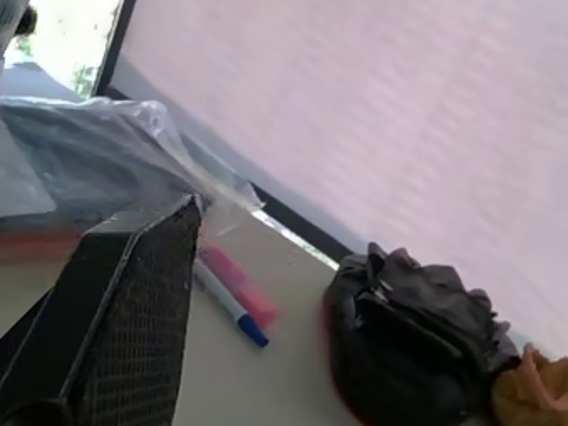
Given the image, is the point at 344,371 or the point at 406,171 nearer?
the point at 344,371

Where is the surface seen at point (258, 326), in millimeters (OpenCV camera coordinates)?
(-22, 102, 601)

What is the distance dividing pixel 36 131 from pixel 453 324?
0.405 metres

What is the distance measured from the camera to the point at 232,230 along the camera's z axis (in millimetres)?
748

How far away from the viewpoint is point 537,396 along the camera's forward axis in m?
0.559

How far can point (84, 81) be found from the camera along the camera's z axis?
1.146m

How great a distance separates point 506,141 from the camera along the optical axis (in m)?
0.796

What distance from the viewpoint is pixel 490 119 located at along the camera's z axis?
80.1cm

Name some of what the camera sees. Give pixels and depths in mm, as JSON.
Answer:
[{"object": "dark pouch", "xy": [416, 344], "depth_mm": 563}, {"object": "marker pen", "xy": [230, 297], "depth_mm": 609}]

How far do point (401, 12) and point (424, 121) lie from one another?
143mm

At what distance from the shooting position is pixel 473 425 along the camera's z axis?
62.1cm

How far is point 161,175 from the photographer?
0.632 m

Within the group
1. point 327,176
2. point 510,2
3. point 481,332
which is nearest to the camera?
point 481,332

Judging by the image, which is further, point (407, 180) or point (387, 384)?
point (407, 180)

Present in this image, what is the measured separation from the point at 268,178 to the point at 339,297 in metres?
0.387

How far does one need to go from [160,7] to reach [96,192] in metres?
0.532

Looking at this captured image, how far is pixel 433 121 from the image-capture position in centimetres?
83.8

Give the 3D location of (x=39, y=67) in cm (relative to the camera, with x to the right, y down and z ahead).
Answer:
(-29.8, -17.7, 80.4)
